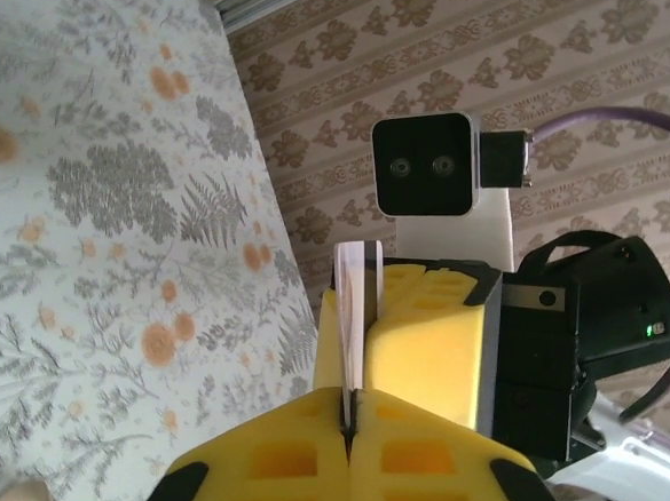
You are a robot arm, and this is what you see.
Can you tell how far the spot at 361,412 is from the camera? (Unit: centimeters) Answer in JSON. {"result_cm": 8}
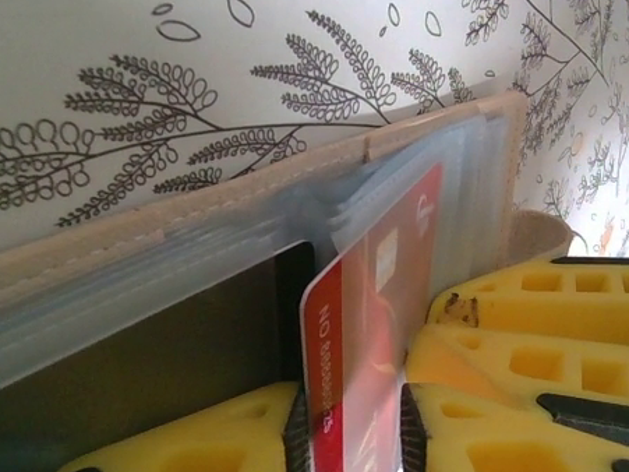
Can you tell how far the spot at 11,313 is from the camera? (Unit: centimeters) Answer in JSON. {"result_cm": 7}
